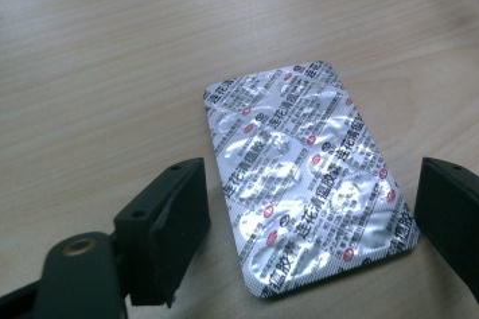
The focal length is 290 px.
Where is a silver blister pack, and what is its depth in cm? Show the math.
Position in the image: (322, 221)
Endpoints: (225, 196), (374, 145)
Apparent size = sqrt((374 - 225)^2 + (196 - 145)^2) = 157 px
Actual size ≈ 5.7 cm
Distance from the camera = focal length * actual size / apparent size = 290 * 5.7 / 157 = 10.5 cm
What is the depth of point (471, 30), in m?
0.152
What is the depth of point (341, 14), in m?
0.158
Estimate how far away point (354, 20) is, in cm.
15.6
